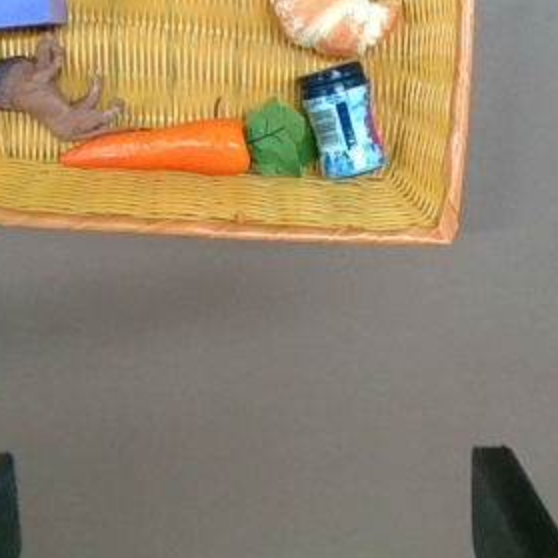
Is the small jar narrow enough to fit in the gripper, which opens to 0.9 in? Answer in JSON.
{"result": false}

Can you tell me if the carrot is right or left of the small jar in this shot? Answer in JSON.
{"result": "left"}

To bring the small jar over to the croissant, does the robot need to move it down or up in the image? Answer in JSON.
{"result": "up"}

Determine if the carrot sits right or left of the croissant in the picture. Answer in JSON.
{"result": "left"}

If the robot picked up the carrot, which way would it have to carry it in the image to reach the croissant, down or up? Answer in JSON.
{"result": "up"}

